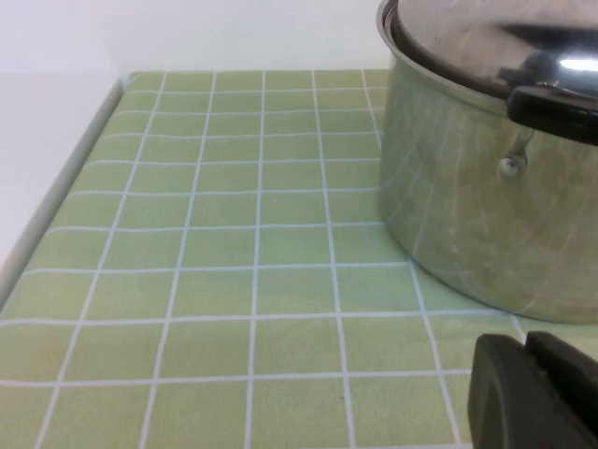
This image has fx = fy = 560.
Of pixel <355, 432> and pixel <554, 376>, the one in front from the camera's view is pixel <554, 376>.
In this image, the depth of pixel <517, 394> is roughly nine centimetres.
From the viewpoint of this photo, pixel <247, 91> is fifty-five centimetres away.
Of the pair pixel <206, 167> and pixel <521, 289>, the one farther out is pixel <206, 167>.
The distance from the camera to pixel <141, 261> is thirty-six centimetres.
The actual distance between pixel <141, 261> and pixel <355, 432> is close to seventeen centimetres.
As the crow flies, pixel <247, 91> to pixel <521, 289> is thirty-four centimetres.
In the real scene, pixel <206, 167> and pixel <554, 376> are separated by thirty-eight centimetres, point to point.
